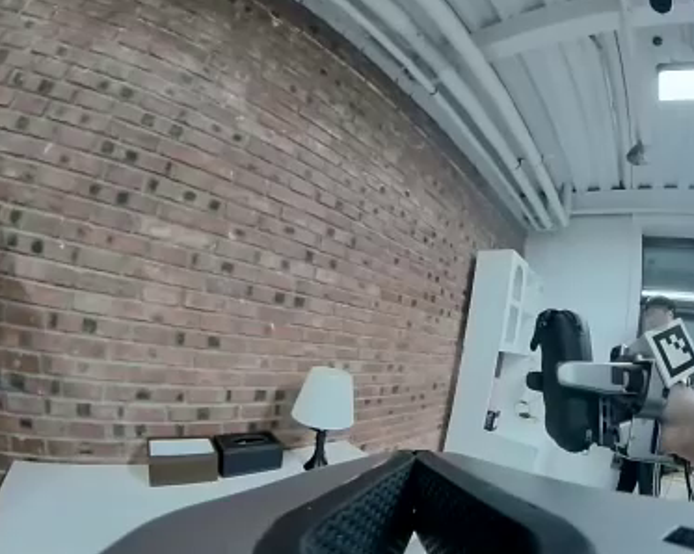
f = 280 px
From where the camera stands, is the spot at (287, 136) or the spot at (639, 270) closer? Reply in plain English. -> The nearer one is the spot at (287, 136).
Which is the far one, the spot at (616, 331) or the spot at (575, 369)? Reply in plain English. -> The more distant is the spot at (616, 331).
The spot at (529, 147) vs the spot at (203, 173): is the first one farther from the camera? -> Yes.
